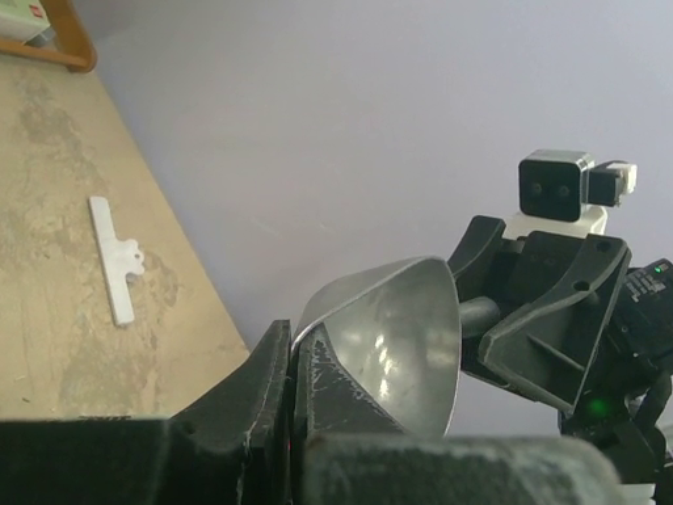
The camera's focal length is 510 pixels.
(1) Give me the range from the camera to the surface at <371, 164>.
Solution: 68.0 cm
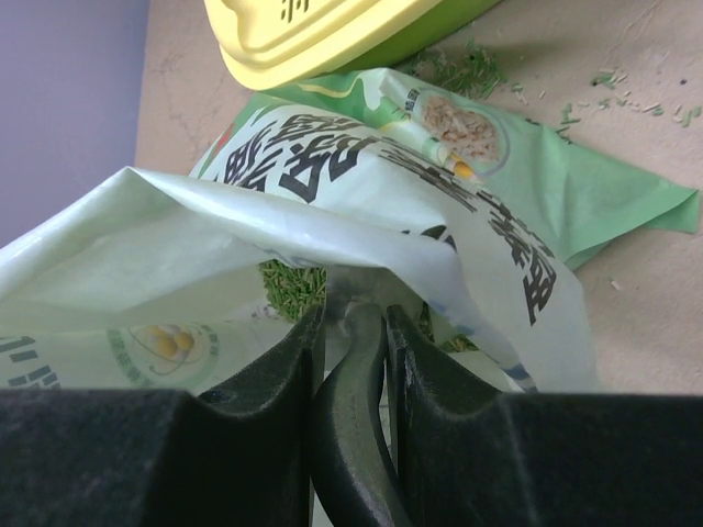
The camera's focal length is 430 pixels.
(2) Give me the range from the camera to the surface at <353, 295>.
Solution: 15.0 cm
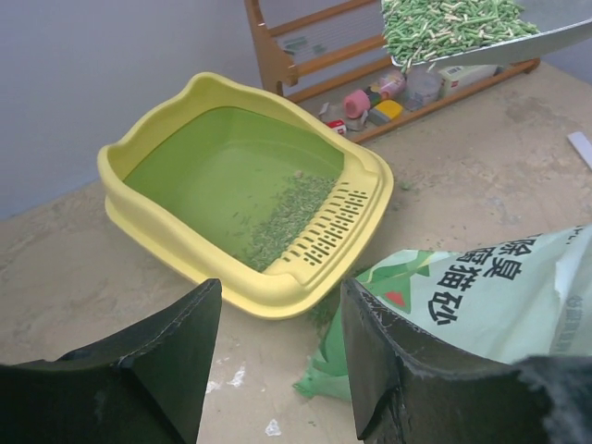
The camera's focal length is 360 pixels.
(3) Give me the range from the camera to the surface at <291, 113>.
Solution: 49.8 cm
